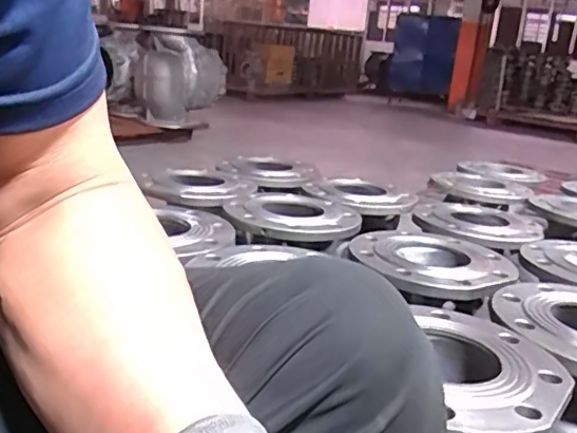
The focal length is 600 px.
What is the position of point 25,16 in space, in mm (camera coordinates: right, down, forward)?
(-112, -85, 257)

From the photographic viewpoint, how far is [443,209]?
1036mm

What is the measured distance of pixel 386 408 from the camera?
0.278 m

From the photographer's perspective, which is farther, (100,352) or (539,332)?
(539,332)

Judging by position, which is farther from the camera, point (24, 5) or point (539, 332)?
point (539, 332)

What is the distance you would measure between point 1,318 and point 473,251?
0.655 meters

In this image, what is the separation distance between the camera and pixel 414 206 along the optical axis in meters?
1.048

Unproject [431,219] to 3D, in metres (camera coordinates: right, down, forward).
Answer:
(0.236, 0.004, 0.982)

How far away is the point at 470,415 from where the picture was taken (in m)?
0.436

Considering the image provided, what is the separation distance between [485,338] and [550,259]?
0.318 meters

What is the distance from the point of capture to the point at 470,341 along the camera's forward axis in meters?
0.562

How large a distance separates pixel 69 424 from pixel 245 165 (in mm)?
992

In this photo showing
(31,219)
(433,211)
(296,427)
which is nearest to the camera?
(296,427)

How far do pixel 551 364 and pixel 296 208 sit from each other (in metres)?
0.509

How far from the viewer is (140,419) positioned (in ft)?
0.780

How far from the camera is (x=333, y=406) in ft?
0.910

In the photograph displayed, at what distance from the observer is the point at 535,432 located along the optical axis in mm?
420

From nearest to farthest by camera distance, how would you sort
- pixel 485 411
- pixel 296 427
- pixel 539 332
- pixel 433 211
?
pixel 296 427 < pixel 485 411 < pixel 539 332 < pixel 433 211

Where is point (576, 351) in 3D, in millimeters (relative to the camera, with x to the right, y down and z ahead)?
(267, 124, 552)

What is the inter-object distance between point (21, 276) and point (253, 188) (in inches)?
31.39

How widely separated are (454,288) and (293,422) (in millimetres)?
461

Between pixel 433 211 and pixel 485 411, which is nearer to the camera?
pixel 485 411

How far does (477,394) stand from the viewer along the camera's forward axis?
1.498 ft
